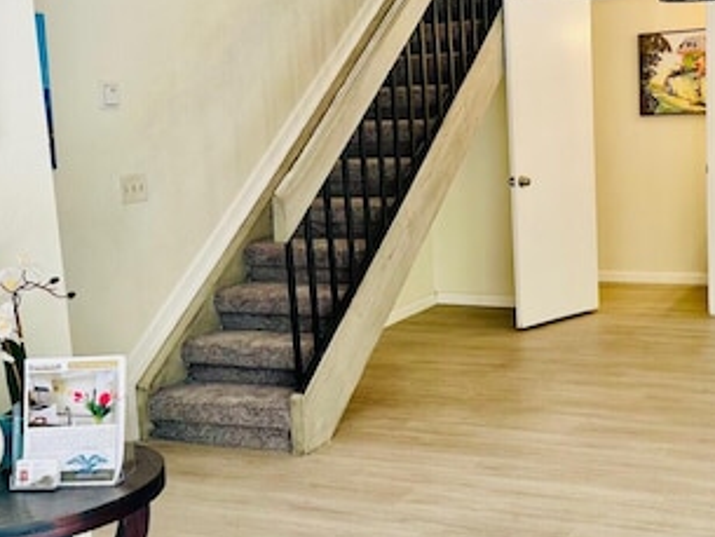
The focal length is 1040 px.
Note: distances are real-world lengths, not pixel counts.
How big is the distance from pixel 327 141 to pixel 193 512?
5.58 feet

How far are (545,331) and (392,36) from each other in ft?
6.78

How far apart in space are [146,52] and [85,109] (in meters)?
0.42

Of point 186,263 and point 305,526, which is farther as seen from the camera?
point 186,263

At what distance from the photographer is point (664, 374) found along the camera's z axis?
5.11m

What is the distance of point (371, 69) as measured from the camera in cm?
506

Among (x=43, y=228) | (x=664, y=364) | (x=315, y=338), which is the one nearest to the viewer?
(x=43, y=228)

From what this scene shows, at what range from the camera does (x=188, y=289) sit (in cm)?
498

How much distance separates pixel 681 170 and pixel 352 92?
3.35 m

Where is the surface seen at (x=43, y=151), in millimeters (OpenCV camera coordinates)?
(-781, -297, 2729)

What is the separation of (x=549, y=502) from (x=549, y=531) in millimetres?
236

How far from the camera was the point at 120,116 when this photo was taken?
458cm

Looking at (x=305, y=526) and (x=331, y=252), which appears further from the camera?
(x=331, y=252)

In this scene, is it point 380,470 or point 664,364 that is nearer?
point 380,470

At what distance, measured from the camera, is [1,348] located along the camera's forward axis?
239 cm

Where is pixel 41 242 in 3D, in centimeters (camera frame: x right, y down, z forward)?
(-78, -7, 271)

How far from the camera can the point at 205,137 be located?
5.02 metres

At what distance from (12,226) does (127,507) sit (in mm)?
823

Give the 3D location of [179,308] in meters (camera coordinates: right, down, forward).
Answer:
(-0.81, 0.18, 4.93)

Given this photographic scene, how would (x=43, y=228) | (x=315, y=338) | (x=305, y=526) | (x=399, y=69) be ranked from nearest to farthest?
(x=43, y=228) < (x=305, y=526) < (x=315, y=338) < (x=399, y=69)

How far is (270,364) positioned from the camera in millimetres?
4713

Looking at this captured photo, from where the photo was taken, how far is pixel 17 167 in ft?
8.69

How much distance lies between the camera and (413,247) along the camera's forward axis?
5.14m
